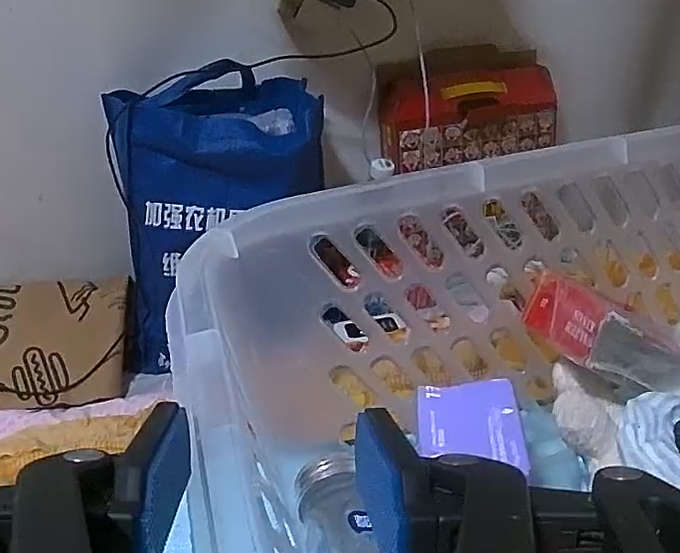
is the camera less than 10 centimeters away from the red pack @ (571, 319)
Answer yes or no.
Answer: No
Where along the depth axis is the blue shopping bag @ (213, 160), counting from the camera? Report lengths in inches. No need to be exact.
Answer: 33
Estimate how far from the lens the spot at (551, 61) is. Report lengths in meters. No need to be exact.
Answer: 1.06
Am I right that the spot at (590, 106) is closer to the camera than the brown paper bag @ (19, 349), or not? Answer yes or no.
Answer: No
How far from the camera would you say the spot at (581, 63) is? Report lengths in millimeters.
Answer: 1080
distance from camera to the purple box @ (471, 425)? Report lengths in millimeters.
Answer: 253
